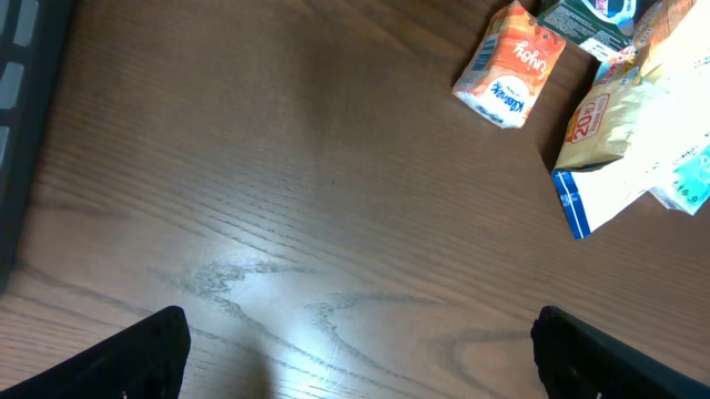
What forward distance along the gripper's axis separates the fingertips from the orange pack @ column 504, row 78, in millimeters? 187 millimeters or so.
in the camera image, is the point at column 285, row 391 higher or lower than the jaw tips In the camera image, the point at column 285, row 391 appears lower than the jaw tips.
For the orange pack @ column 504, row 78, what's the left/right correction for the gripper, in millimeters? It's 101 millimeters right.
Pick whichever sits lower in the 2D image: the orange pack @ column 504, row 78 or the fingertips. In the 2D image, the fingertips appear lower than the orange pack @ column 504, row 78.
